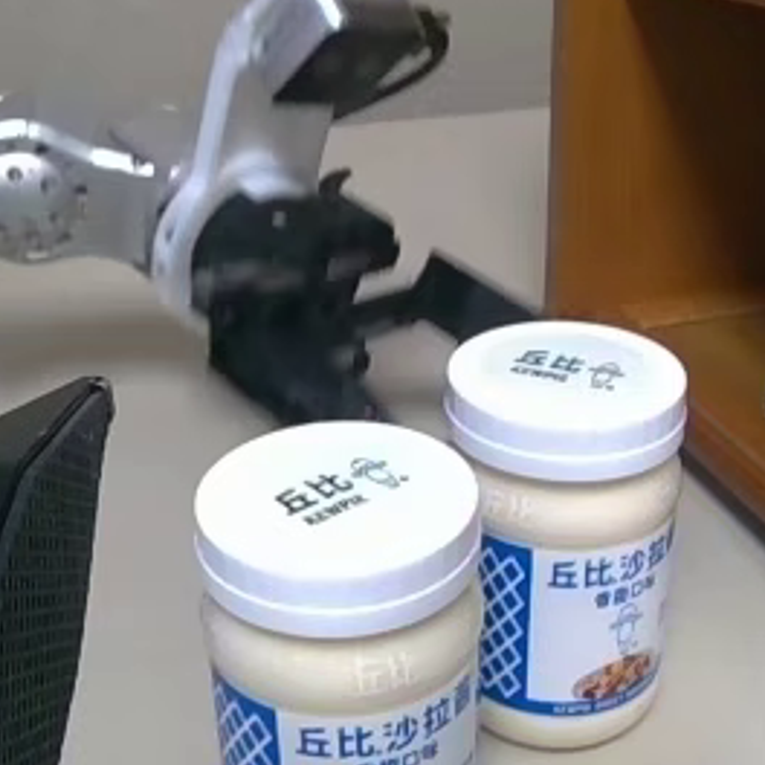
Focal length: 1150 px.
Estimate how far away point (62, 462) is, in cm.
9.3
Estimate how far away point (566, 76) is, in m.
0.390
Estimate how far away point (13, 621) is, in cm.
7.9
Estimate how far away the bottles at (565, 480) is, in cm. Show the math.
Physical size ≈ 10.0 cm
Opposite edges: (565, 323), (565, 749)
Size in pixels = 749 - 323 = 426 px
Distance from the camera = focal length × physical size / size in pixels = 1150 × 10.0 / 426 = 27.0 cm
